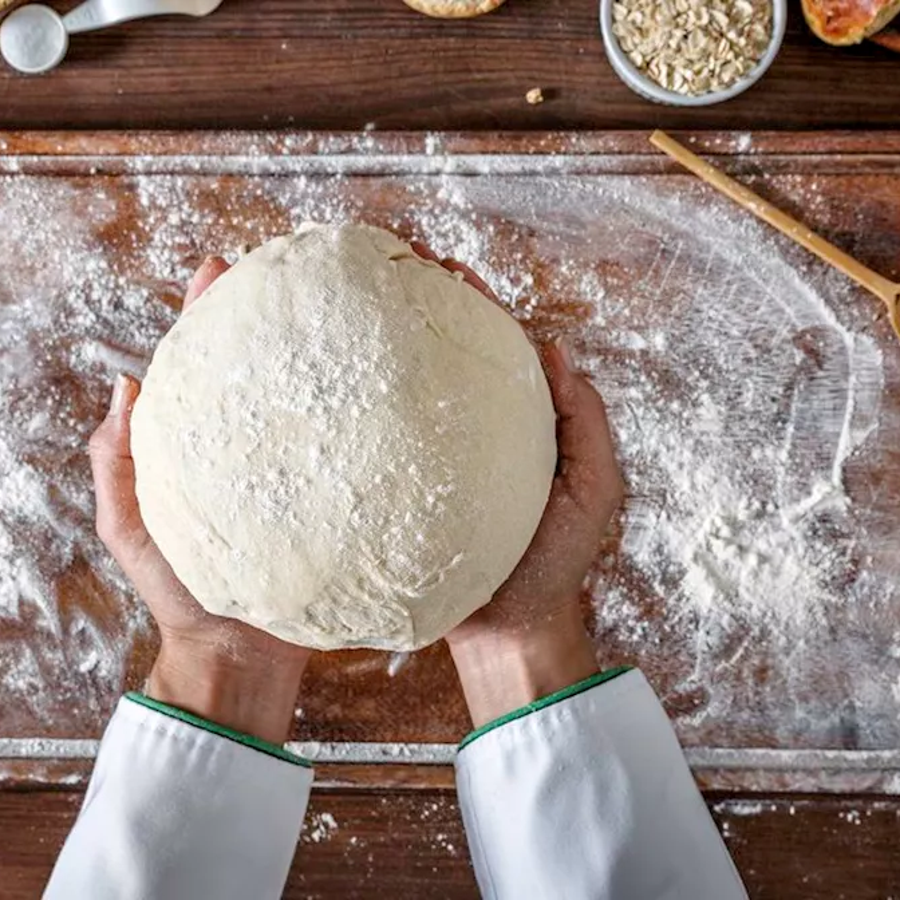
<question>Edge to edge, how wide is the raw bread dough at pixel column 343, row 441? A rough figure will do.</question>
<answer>0.18 metres</answer>
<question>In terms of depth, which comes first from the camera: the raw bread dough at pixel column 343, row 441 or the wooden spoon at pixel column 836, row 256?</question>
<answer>the raw bread dough</answer>
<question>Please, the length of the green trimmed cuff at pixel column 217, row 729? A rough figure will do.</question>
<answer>0.10 metres</answer>
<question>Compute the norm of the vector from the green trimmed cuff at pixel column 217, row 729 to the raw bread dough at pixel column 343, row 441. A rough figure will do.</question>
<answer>0.17 metres</answer>
